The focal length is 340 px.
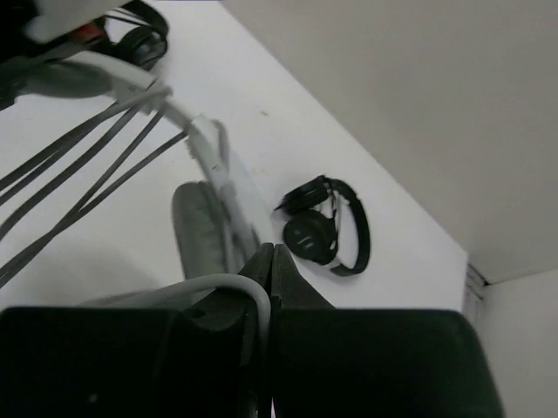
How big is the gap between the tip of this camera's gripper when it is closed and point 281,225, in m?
0.35

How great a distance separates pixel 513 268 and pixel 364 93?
49.2 centimetres

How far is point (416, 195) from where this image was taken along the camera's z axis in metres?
0.72

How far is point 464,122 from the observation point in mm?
586

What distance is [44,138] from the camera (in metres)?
0.37

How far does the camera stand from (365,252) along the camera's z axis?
1.806 ft

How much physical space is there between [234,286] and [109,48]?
1.420 ft

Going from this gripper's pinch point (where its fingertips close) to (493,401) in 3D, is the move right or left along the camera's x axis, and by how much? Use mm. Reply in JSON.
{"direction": "right", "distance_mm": 24}

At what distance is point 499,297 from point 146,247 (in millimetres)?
730

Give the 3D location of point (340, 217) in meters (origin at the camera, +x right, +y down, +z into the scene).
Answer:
(0.090, 0.018, 0.577)

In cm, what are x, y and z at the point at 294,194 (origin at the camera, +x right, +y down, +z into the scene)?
(1.1, -1.7, 47.9)

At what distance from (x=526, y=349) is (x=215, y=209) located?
0.68m

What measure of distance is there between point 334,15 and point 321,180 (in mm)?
298

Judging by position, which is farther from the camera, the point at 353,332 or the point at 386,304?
the point at 386,304

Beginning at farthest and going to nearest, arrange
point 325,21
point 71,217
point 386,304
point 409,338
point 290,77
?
point 290,77 → point 325,21 → point 386,304 → point 71,217 → point 409,338

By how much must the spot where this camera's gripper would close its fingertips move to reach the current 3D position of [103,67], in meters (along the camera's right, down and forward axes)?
(-0.087, -0.090, 0.023)

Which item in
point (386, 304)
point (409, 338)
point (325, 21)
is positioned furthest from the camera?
point (325, 21)

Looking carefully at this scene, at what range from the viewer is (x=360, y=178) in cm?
65.6

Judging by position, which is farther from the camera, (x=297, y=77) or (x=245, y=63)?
(x=297, y=77)

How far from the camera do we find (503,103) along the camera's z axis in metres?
0.54

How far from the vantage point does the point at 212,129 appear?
180 mm

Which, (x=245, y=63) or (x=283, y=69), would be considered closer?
(x=245, y=63)

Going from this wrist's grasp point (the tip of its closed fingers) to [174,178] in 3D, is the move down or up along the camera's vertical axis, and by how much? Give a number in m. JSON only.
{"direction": "up", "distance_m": 0.054}

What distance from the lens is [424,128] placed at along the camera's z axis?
0.63 meters

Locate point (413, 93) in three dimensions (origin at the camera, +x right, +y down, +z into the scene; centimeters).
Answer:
(22.2, -19.8, 59.6)

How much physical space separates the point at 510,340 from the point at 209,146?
28.28 inches

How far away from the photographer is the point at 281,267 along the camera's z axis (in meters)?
0.11
